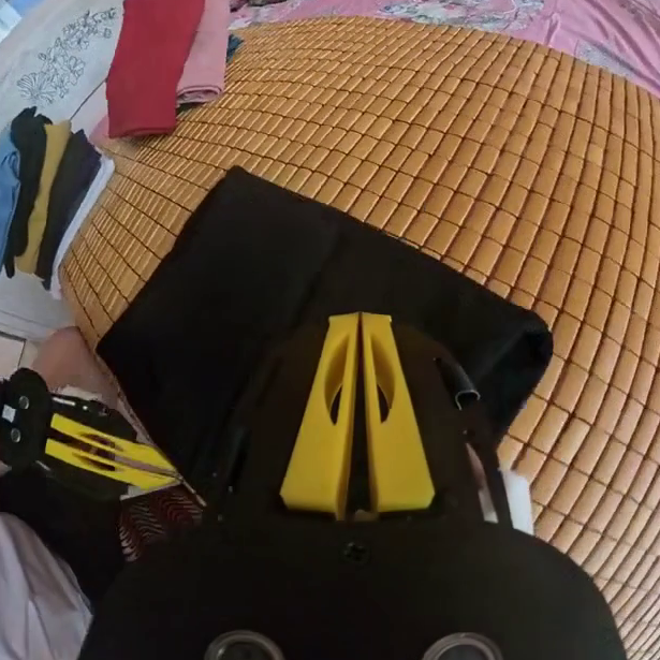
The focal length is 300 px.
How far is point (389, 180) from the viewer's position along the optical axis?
11.53 inches

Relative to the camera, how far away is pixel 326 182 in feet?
1.034

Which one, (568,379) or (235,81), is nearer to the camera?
(568,379)

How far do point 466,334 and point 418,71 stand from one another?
39.1 centimetres

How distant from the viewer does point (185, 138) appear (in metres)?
0.445

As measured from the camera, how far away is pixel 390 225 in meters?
0.280

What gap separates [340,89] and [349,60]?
9.1 cm

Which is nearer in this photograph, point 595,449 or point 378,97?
point 595,449

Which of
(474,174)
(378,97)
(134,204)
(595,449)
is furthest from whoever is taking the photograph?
(134,204)

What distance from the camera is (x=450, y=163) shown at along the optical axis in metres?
0.275

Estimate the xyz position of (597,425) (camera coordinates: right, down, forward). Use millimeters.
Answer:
(213, 81, 175)

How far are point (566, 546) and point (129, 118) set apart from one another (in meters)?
0.854

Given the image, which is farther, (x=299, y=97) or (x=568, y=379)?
(x=299, y=97)

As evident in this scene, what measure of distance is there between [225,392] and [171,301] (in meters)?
0.135

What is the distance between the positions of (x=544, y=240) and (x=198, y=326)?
357 mm

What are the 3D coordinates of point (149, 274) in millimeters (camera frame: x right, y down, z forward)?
(-250, -74, 371)

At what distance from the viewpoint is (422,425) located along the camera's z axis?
72 mm

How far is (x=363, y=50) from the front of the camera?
368mm

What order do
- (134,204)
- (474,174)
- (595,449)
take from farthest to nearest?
(134,204) → (474,174) → (595,449)

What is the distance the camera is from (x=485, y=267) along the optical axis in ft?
0.784

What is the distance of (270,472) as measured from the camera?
0.065 m

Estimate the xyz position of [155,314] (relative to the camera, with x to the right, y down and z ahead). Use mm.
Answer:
(-213, -16, 332)

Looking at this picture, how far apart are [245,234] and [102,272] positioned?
31.3 centimetres
